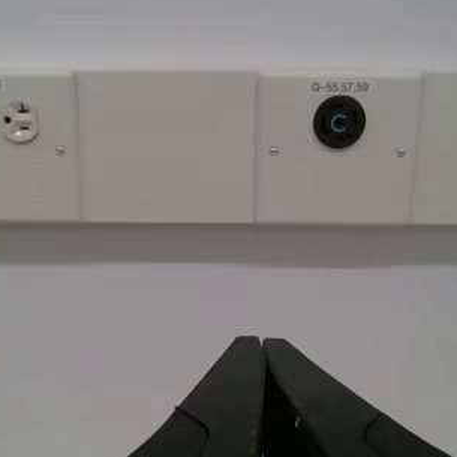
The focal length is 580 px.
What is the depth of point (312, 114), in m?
0.456
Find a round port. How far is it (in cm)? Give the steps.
Position in the image: (337, 122)
Edge pixels: (339, 96), (339, 149)
Apparent span = 149 - 96 = 53 px
Actual span ~ 4.0 cm
Depth = focal length * actual span / apparent span = 580 * 4.0 / 53 = 43.8 cm
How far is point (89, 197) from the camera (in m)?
0.476
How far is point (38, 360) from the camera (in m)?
0.563
